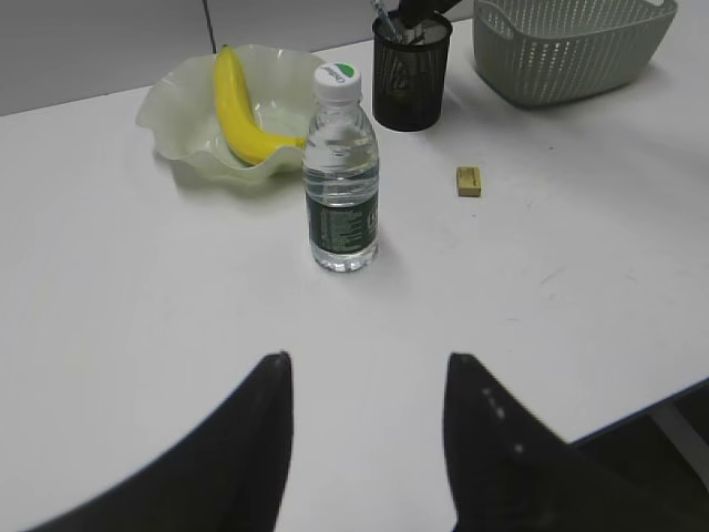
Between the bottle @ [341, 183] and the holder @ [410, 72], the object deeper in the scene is the holder.
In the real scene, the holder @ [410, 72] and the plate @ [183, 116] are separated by 0.24 metres, point to point.
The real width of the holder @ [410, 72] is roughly 0.08 metres.
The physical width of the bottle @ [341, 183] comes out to 0.06 metres.
